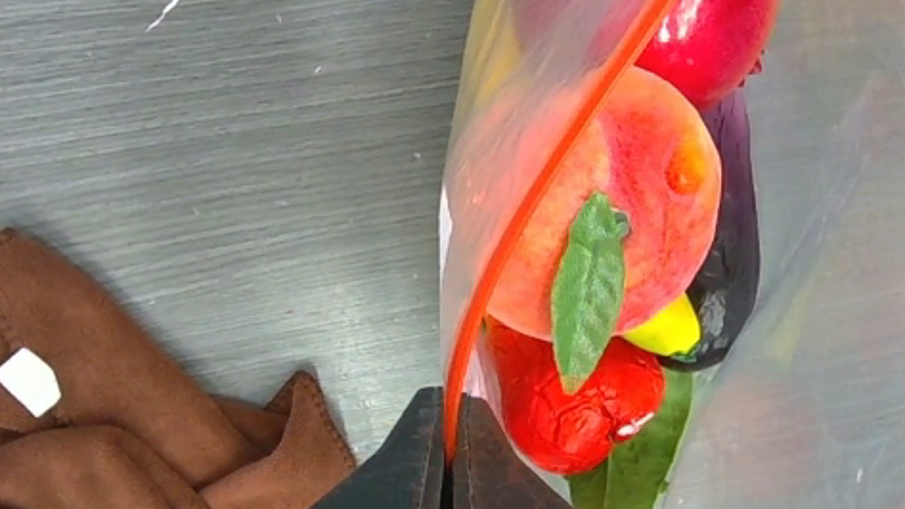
[request] how wide the green leaf at (590,287) is?
[reply] 0.017 m
[request] What's the real length of the green leaf at (590,287), longest dimension?
[reply] 0.043 m
[request] what depth is the green leaf at (590,287) at
[reply] 0.176 m
